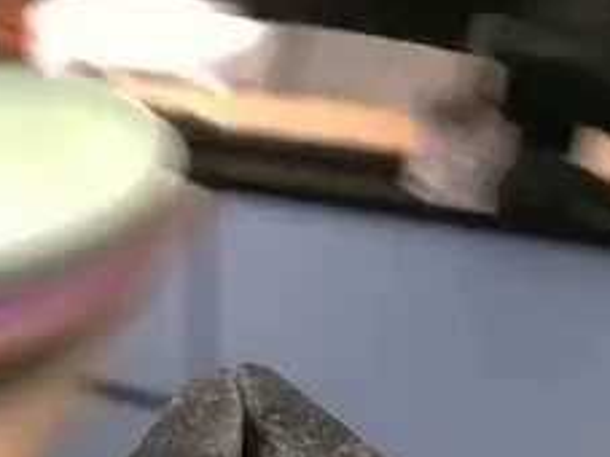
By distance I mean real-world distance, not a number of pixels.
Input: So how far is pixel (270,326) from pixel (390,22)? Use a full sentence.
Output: The estimated distance from pixel (390,22) to pixel (270,326) is 31.6 cm.
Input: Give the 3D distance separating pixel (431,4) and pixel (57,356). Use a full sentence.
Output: A string stretched from pixel (431,4) to pixel (57,356) would measure 15.5 cm.
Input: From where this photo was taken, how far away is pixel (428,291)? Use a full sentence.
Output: Measured from the camera, pixel (428,291) is 56.8 cm away.
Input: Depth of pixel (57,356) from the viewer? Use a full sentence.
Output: Pixel (57,356) sits 27.5 cm from the camera.
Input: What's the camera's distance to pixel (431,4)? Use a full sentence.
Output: From the viewpoint of this photo, pixel (431,4) is 23.6 cm away.
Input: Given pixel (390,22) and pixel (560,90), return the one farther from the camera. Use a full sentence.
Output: Depth comparison of pixel (390,22) and pixel (560,90): the farther is pixel (560,90).
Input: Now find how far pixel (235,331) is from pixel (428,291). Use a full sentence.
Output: The 3D distance between pixel (428,291) and pixel (235,331) comes to 12.8 cm.
